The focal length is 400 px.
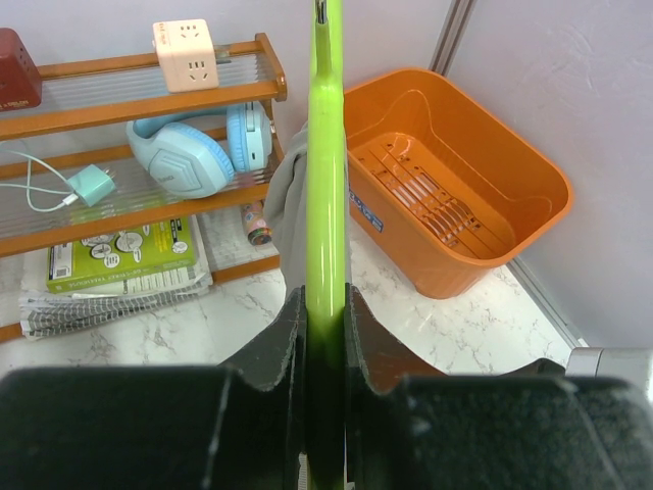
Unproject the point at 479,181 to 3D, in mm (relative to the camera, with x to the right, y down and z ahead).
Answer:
(279, -124, 759)

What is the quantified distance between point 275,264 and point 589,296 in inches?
20.97

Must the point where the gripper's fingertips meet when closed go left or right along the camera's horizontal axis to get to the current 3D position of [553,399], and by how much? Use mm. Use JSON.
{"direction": "right", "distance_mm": 20}

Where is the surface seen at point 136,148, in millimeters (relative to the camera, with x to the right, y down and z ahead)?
(-249, -124, 505)

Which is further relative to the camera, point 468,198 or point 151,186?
point 468,198

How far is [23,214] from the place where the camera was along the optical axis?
503mm

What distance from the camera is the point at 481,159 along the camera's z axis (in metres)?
0.737

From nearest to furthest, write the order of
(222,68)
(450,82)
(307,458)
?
(307,458) → (222,68) → (450,82)

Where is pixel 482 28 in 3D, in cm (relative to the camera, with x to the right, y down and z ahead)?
(25.7, -37.5, 67.9)

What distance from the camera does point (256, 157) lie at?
1.649 ft

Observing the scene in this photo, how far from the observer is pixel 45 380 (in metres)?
0.034

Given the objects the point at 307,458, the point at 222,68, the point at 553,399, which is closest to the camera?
the point at 553,399

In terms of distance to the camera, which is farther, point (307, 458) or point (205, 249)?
point (205, 249)

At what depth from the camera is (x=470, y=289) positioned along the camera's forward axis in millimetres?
695

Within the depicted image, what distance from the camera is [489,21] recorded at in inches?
26.10

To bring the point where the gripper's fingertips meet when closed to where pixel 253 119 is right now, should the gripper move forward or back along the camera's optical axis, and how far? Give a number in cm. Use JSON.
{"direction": "forward", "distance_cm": 34.8}

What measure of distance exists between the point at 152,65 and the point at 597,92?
0.589 meters

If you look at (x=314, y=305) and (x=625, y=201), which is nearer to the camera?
(x=314, y=305)

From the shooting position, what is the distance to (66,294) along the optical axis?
555mm

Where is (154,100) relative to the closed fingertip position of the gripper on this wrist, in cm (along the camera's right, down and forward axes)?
(-19.5, -18.0, 28.9)

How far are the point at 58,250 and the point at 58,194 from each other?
10.0 centimetres

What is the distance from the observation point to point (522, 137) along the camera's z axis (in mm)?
684

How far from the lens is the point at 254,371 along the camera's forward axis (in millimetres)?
75

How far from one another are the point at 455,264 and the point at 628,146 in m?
0.286

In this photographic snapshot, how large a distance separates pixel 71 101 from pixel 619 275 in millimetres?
779

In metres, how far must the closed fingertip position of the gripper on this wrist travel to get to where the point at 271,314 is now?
0.500

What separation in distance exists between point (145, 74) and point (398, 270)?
1.562 feet
